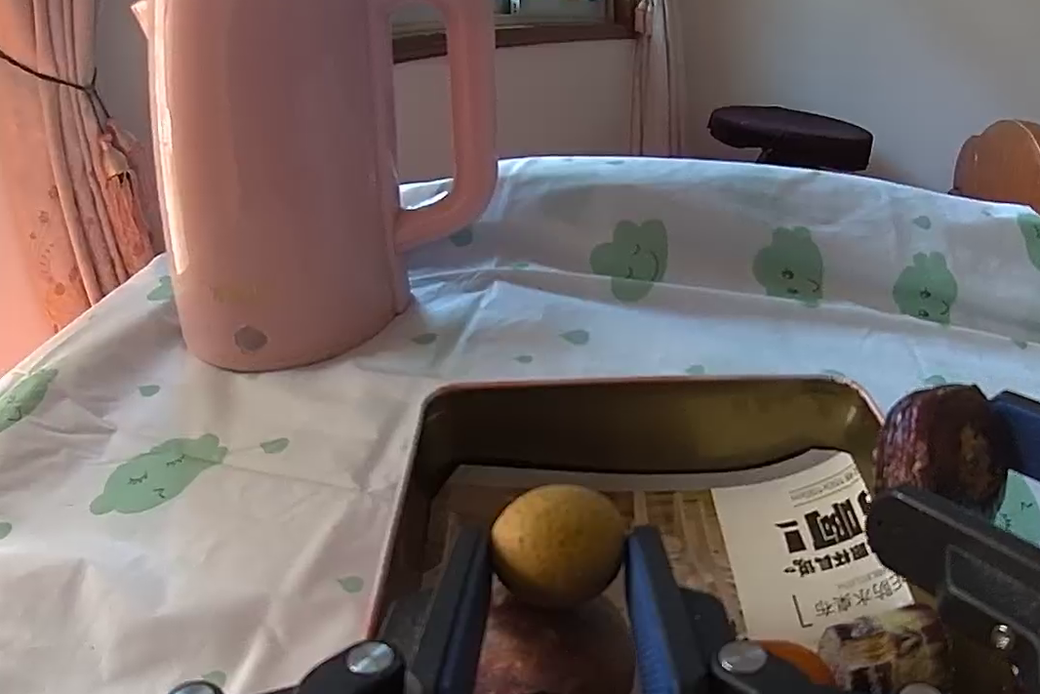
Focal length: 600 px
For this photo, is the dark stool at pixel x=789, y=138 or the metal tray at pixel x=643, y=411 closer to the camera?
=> metal tray
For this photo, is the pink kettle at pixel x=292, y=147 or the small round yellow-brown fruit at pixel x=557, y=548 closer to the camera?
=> small round yellow-brown fruit
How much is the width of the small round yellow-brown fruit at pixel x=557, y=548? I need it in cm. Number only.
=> 2.5
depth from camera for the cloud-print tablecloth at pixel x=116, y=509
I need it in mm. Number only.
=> 192
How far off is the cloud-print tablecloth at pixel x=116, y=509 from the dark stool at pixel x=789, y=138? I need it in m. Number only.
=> 2.002
